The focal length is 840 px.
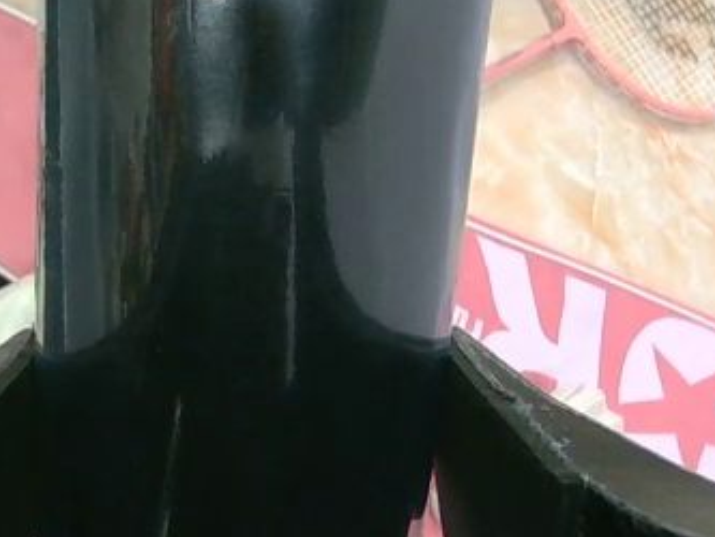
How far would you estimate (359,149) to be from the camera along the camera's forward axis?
9.9 centimetres

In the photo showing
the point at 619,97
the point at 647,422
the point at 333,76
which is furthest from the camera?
the point at 619,97

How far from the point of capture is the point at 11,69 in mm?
345

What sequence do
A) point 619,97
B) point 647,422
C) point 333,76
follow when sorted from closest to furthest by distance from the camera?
point 333,76 < point 647,422 < point 619,97

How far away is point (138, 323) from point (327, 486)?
33mm

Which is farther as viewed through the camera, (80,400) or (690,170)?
(690,170)

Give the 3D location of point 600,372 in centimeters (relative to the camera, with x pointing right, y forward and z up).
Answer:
(12.5, 45.4, -5.4)

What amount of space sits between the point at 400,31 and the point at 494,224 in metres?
0.373

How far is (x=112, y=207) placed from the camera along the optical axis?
9.8 centimetres

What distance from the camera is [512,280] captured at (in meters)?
0.444

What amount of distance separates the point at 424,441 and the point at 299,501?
0.87 inches

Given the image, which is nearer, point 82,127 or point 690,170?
point 82,127

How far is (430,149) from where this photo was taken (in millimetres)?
106

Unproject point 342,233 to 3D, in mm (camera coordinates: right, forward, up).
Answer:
(-2, 101, 4)

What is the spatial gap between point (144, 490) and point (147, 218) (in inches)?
1.43

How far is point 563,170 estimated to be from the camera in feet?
1.658

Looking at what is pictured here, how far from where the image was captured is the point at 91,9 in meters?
0.094

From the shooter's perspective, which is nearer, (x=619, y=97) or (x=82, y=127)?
(x=82, y=127)

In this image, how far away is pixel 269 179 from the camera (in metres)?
0.096

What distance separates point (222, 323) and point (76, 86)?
3.3 centimetres

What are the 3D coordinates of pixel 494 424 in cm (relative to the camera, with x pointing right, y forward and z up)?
(1.7, 11.0, -2.0)

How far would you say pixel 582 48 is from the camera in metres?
0.539

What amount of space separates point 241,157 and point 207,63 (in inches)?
0.44
